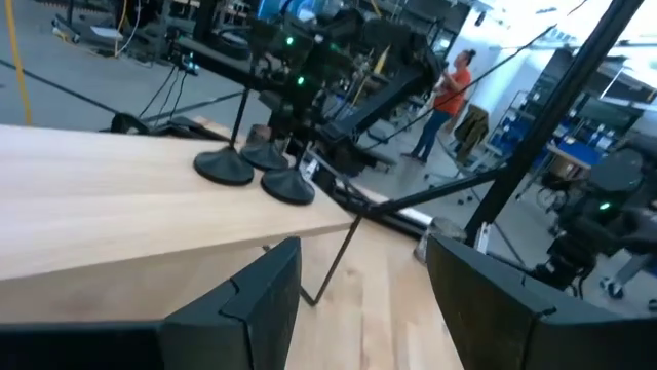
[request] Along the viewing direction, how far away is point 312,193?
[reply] 0.40 m
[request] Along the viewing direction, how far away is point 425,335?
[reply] 0.50 m
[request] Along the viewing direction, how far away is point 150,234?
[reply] 0.25 m
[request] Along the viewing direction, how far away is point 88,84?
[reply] 2.87 m
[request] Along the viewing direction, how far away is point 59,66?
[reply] 2.96 m
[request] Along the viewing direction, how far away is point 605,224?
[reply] 0.70 m
